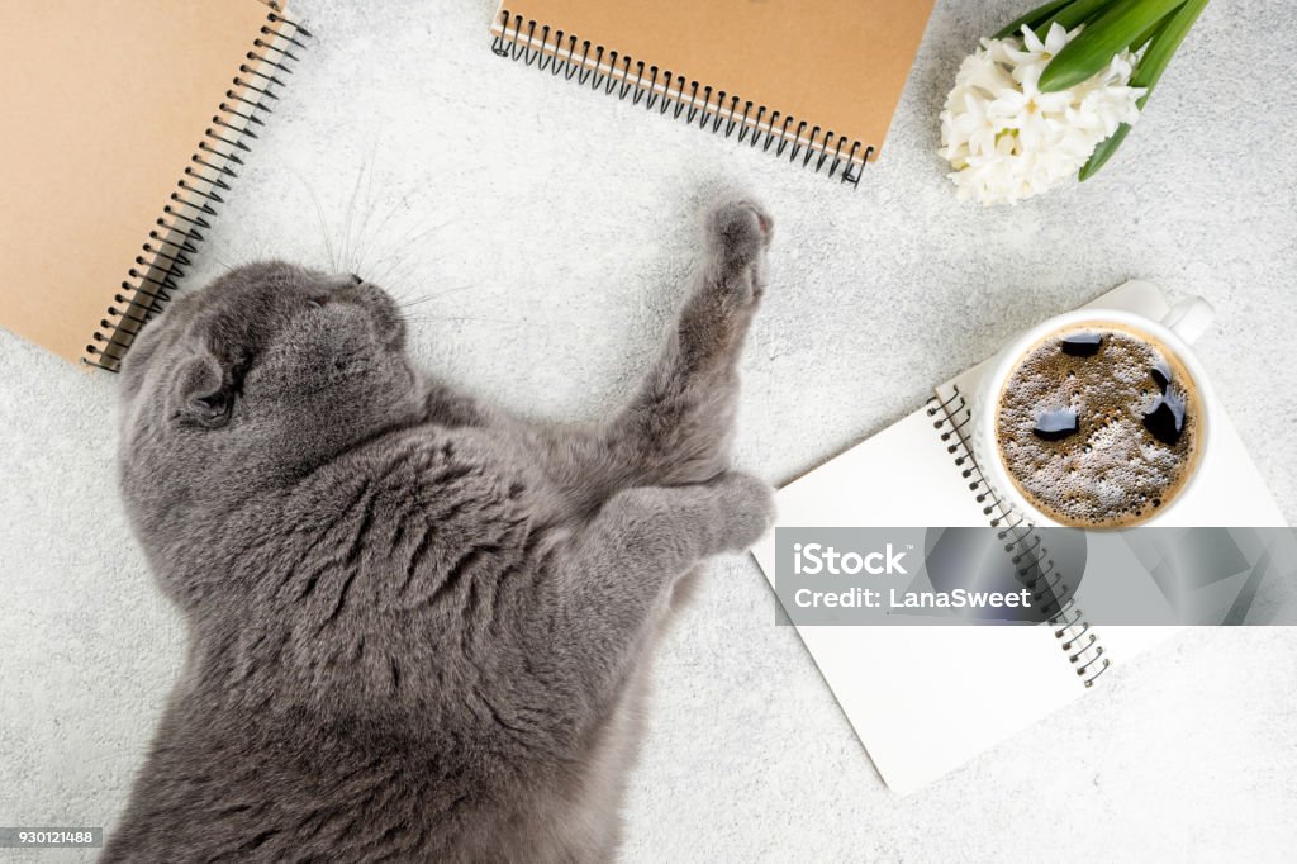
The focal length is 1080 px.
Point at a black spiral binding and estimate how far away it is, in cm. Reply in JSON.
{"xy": [679, 98], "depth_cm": 48.5}
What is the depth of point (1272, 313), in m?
0.491
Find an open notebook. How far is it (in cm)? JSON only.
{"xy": [972, 663], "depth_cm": 49.3}
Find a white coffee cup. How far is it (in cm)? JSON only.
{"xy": [1092, 318], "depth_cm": 43.7}
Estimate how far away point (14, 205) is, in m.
0.480
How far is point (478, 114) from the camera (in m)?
0.497
